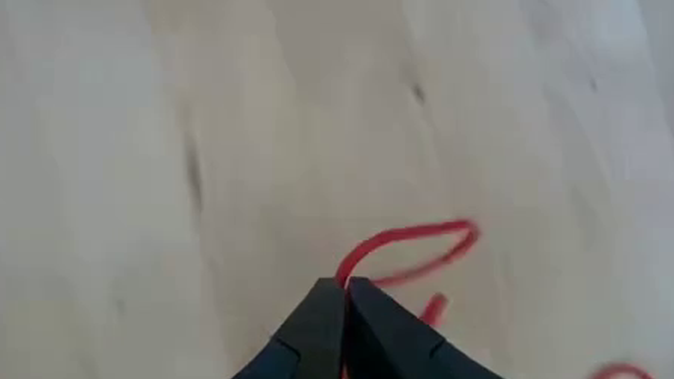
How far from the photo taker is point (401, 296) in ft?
0.602

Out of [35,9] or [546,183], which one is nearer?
[35,9]

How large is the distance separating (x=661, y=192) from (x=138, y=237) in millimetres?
203

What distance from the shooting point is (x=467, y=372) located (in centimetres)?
6.5

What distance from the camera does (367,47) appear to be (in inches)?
7.37

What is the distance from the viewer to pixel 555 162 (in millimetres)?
197

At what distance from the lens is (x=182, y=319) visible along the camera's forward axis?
0.558 feet

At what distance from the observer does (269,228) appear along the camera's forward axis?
0.581 feet

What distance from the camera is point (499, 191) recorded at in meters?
0.192

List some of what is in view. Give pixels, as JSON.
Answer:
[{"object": "red band", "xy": [407, 246]}]

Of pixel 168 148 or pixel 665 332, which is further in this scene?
pixel 665 332

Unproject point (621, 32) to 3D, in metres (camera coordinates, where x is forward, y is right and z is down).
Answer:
(0.205, 0.112, -0.062)

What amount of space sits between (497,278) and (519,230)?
20 millimetres

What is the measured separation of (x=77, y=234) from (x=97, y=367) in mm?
48

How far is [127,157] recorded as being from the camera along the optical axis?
0.170 m

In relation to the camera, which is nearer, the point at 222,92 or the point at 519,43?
the point at 222,92

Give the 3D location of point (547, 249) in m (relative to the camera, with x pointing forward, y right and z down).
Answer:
(0.194, 0.081, 0.024)

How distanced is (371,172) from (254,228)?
0.048 metres
